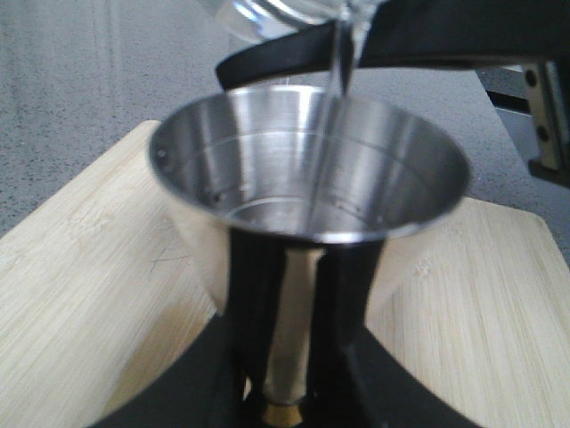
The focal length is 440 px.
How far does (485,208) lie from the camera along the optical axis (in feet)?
0.934

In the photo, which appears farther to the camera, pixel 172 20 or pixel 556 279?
pixel 172 20

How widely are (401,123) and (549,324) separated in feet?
0.596

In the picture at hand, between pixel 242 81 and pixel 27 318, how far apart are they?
0.429 ft

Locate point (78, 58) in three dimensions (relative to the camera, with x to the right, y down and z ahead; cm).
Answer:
(-19.7, -13.1, 42.3)

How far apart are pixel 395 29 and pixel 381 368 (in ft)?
0.206

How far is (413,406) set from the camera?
0.067 meters

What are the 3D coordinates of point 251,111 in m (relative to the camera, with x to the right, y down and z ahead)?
(-0.006, -0.016, 0.082)

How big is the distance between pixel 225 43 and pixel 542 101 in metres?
0.486

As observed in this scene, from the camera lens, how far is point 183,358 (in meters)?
0.079

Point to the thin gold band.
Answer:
(285,413)

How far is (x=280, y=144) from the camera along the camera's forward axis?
0.280 feet

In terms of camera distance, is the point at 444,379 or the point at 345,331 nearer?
the point at 345,331

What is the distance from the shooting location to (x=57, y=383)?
14.5 cm

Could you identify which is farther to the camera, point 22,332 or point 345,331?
point 22,332

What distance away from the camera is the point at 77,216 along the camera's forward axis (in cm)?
21.2

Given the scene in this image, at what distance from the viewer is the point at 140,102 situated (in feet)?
1.210

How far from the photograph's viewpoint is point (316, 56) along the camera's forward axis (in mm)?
83
